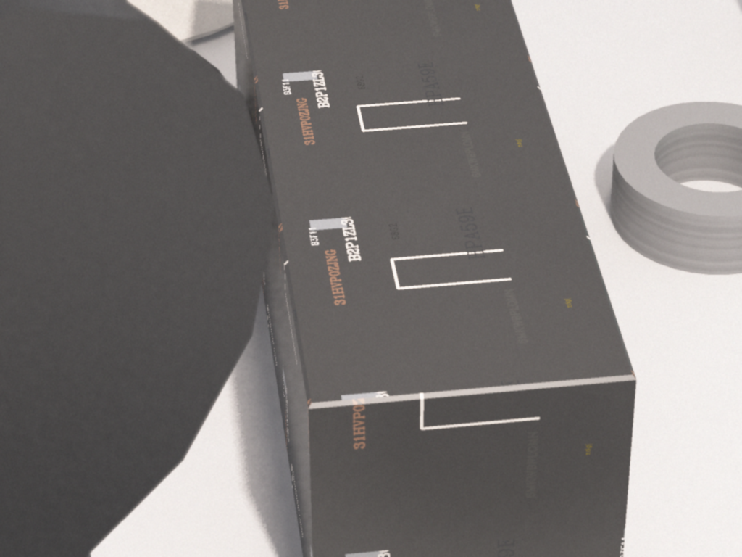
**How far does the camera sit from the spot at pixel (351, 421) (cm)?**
51.0

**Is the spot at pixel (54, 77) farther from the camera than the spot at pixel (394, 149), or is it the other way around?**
spot at pixel (394, 149)

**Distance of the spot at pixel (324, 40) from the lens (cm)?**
61.6

